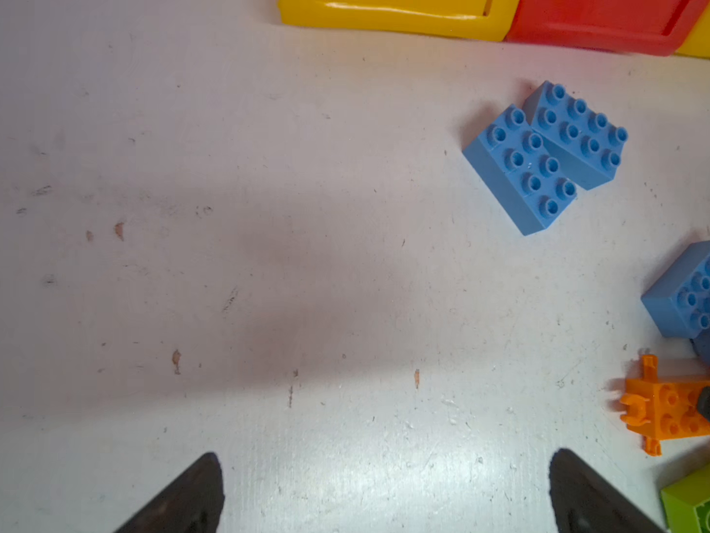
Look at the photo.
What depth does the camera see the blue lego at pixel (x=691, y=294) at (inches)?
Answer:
Approximately 8.1 inches
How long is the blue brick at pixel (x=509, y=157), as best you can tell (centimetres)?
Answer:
Approximately 6.1 centimetres
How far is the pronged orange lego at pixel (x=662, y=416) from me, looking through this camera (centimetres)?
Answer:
Approximately 20.3 centimetres
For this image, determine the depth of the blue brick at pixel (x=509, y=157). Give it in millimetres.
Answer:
Approximately 180 millimetres
